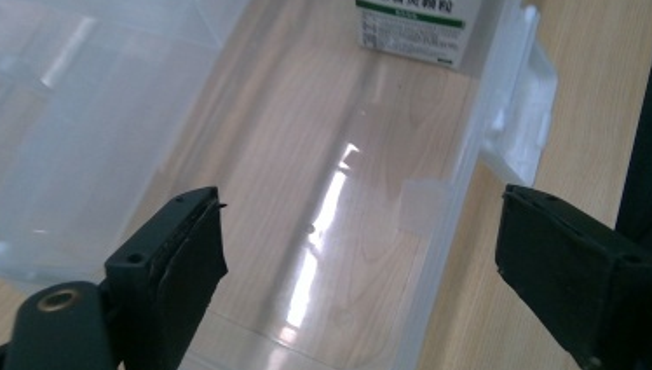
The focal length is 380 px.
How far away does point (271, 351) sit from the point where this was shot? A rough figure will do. Point (271, 351) has a depth from the camera of 23 cm.
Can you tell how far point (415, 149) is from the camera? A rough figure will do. Seen from the camera, point (415, 149) lies at a depth of 26 cm.
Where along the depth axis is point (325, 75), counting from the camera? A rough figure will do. From where the picture was taken, point (325, 75) is about 29 cm away.
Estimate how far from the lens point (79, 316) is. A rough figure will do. The estimated depth of point (79, 316) from the camera is 6 cm.
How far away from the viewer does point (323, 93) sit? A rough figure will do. From the lens, point (323, 93) is about 28 cm away.
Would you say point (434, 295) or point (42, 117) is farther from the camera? Of point (434, 295) and point (42, 117), the more remote from the camera is point (42, 117).
